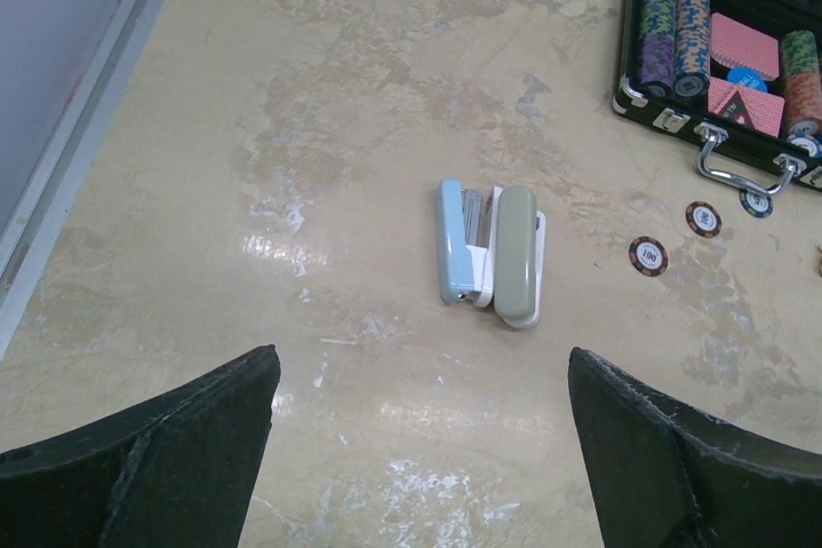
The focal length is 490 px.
fingertips → the little blue stapler:
10.1in
